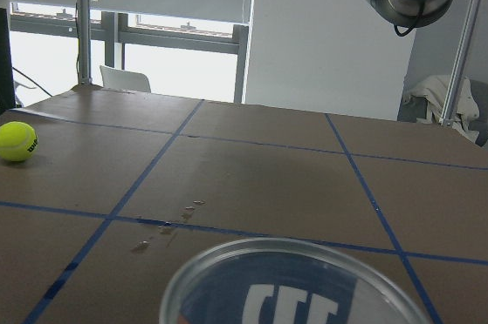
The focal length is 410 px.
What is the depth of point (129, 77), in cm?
205.3
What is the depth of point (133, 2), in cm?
243.3
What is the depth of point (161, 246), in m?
0.506
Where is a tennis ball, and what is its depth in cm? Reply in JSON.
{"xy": [15, 141], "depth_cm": 67.4}
